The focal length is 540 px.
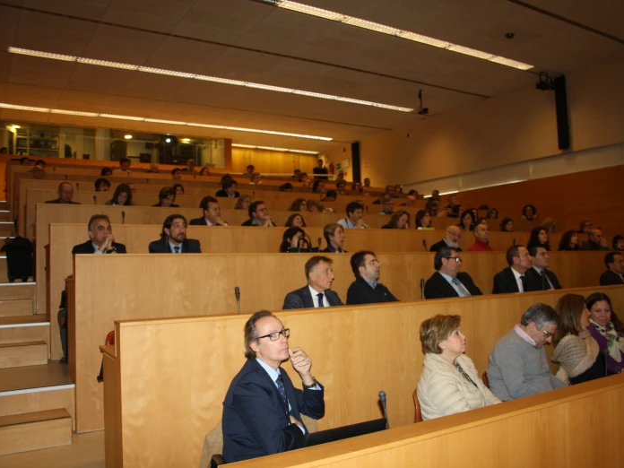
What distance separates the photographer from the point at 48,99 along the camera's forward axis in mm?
10110

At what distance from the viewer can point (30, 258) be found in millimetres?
4851

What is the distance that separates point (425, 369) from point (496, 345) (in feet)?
2.09

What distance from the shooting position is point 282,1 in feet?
21.2

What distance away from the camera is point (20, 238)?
488 cm

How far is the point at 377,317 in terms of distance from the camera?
284 centimetres

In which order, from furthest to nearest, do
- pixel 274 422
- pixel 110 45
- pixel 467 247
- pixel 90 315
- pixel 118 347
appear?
1. pixel 110 45
2. pixel 467 247
3. pixel 90 315
4. pixel 118 347
5. pixel 274 422

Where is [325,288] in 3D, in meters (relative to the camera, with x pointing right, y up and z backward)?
(0.09, -0.35, -3.42)

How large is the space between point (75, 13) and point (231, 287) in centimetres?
480

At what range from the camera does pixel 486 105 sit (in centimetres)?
1076

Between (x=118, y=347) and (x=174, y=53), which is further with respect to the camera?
(x=174, y=53)

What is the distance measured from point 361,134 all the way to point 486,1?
23.1 feet

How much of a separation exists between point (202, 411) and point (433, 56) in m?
7.29

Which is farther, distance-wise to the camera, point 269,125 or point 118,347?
point 269,125

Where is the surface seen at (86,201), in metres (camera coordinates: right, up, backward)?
(-2.62, 0.38, -6.20)

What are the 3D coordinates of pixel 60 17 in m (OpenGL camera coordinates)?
(-3.12, 2.68, -6.61)

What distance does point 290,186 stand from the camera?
9511 millimetres

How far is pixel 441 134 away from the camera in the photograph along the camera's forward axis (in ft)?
38.7

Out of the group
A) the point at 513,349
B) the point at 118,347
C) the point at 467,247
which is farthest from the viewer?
the point at 467,247

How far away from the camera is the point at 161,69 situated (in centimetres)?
867

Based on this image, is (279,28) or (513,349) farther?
(279,28)

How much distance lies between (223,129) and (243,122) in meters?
0.90

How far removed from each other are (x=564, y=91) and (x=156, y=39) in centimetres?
682
